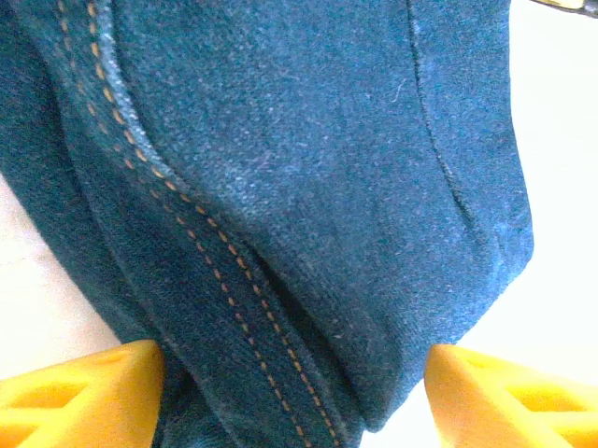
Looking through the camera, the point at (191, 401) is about 9.7 cm away.
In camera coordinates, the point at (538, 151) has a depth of 26.7 cm.
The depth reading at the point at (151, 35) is 7.1 cm.
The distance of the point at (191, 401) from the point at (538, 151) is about 28.7 cm.
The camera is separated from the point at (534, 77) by 26.4 cm.
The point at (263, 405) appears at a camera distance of 9.1 cm.
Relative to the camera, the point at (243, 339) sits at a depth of 8.8 cm.
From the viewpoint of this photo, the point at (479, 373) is 7.4 cm away.
